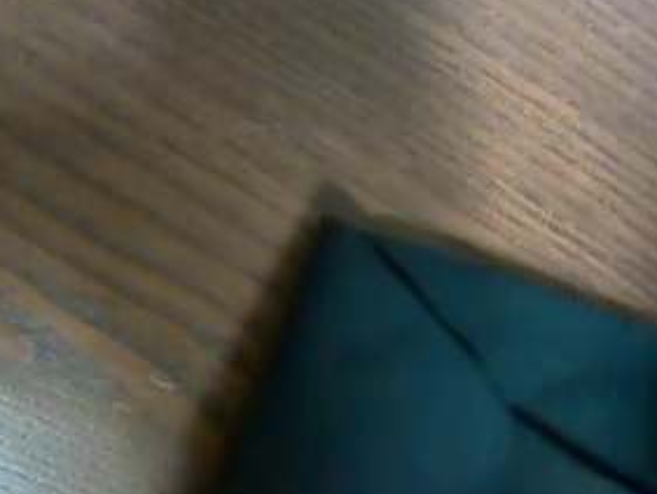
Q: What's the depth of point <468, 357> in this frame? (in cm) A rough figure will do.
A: 24 cm.
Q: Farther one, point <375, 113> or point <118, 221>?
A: Point <375, 113>.
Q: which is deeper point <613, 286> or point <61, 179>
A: Point <613, 286>.
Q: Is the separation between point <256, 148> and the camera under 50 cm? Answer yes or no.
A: Yes.
